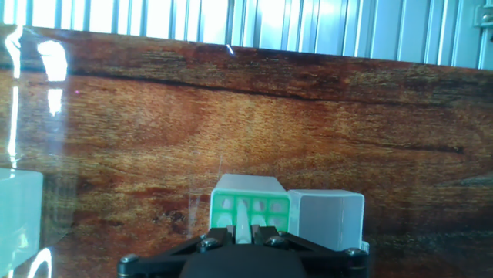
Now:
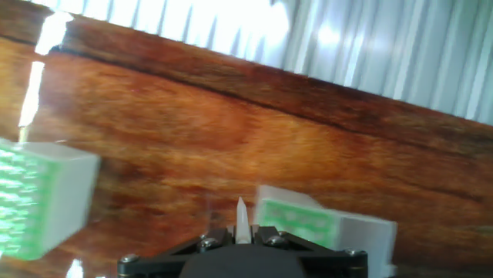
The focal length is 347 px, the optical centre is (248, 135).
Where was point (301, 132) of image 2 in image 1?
[258, 110]
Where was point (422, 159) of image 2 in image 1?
[392, 117]
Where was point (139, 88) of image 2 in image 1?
[74, 92]
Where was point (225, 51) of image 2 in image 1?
[162, 36]
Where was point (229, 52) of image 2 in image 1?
[166, 36]
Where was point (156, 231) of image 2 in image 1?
[119, 243]
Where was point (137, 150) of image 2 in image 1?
[83, 159]
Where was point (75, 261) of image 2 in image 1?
out of view
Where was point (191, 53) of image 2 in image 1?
[125, 44]
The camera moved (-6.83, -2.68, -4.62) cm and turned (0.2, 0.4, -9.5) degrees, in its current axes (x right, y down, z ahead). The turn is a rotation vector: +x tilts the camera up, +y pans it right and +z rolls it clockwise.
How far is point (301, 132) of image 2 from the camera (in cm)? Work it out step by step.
Same point in image 1: (258, 110)
Lens distortion: small
Without the rotation = (258, 110) rotated by (-0.2, -0.4, 9.5) degrees = (259, 113)
Shift in x = 259 − 301 = -42 px
Pixels from centre = 259 − 248 = 11 px
Depth = (focal length × move right − pixels from centre × move ahead) / shift = (347 × (-6.83) − 11 × (-4.62)) / (-42) = (-2370.01 − (-50.82)) / (-42) = -2319.19 / (-42) = 55.2 cm
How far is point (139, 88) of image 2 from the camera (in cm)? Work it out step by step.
Same point in image 1: (74, 92)
Lens distortion: small
Without the rotation = (74, 92) rotated by (-0.2, -0.4, 9.5) degrees = (80, 65)
Shift in x = 80 − 139 = -59 px
Pixels from centre = 80 − 248 = -168 px
Depth = (focal length × move right − pixels from centre × move ahead) / shift = (347 × (-6.83) − (-168) × (-4.62)) / (-59) = (-2370.01 − 776.16) / (-59) = -3146.17 / (-59) = 53.3 cm
